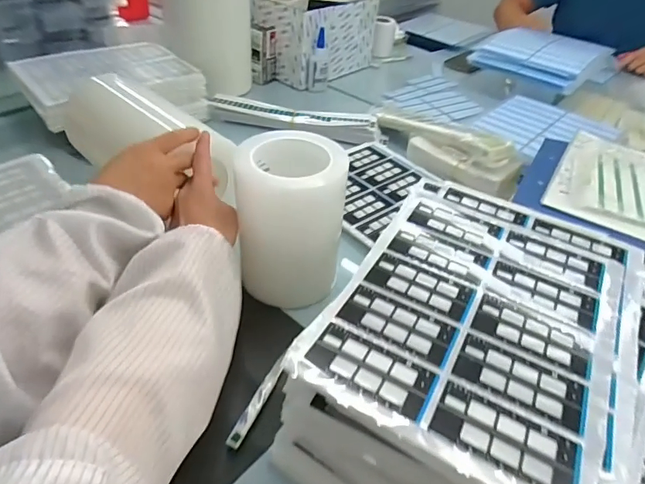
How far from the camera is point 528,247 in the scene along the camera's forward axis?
439 millimetres

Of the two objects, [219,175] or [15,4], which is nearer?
[219,175]

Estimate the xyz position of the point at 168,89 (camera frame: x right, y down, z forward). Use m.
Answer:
(-0.265, -0.263, 0.775)

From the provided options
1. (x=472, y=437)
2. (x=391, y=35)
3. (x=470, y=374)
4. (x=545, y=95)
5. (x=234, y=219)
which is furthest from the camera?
(x=391, y=35)

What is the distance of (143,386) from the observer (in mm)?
303

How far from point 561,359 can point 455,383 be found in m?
0.092

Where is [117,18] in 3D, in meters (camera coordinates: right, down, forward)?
(-0.469, -0.513, 1.033)

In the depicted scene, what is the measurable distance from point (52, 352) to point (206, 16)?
25.69 inches

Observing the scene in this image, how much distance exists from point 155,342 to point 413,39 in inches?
48.42

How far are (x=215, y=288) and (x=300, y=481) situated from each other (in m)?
0.174

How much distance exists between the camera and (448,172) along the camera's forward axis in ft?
2.343

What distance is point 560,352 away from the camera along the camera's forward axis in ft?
1.136

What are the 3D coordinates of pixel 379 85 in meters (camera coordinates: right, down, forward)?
(0.143, -0.393, 1.133)

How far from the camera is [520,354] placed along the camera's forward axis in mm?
341

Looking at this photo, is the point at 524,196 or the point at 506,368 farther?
the point at 524,196

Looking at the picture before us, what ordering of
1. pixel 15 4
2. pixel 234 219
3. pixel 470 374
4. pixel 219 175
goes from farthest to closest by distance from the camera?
pixel 15 4
pixel 219 175
pixel 234 219
pixel 470 374

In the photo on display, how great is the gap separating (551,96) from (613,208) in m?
0.601

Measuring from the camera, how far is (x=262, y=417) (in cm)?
41.2

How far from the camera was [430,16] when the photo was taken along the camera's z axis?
4.723 feet

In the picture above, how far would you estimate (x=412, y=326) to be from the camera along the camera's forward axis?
355mm

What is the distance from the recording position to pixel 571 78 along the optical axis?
2.890ft

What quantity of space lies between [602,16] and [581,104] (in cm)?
60.1

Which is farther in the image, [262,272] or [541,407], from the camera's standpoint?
[262,272]
